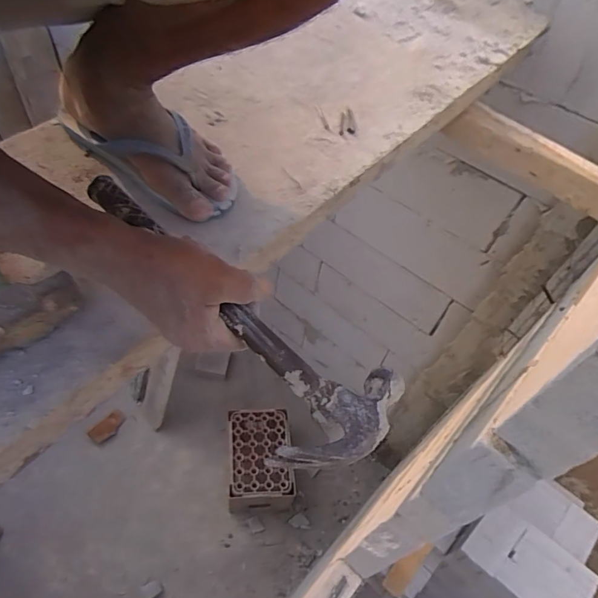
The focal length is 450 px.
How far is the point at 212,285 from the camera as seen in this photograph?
0.294m

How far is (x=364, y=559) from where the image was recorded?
1.153m

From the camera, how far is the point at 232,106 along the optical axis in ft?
2.019

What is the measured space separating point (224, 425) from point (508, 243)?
180.5 centimetres

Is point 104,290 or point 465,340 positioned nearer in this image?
point 104,290

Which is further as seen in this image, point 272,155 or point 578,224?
point 578,224

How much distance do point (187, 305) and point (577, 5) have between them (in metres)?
1.052

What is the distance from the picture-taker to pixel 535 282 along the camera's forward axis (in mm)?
1291

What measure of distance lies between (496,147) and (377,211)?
71.5cm

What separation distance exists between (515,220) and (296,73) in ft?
2.658

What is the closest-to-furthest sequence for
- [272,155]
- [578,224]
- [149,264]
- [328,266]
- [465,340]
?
[149,264] → [272,155] → [578,224] → [465,340] → [328,266]

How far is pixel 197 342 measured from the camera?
0.306 meters

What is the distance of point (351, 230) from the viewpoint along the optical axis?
5.452ft

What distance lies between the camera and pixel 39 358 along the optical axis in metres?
0.364

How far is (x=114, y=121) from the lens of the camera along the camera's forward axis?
0.468m

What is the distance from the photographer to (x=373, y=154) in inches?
24.10

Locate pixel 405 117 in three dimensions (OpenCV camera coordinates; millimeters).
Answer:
(144, -245, 668)

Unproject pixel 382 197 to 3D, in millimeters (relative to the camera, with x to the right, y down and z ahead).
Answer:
(259, -313, 1506)

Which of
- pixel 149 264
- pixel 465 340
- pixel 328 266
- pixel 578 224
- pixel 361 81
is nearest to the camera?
pixel 149 264

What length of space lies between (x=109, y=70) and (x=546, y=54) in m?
0.943

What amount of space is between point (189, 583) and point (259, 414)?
2.813ft

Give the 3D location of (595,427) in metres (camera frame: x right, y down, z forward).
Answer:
(0.267, 0.119, 0.425)

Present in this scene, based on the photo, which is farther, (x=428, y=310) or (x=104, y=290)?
(x=428, y=310)
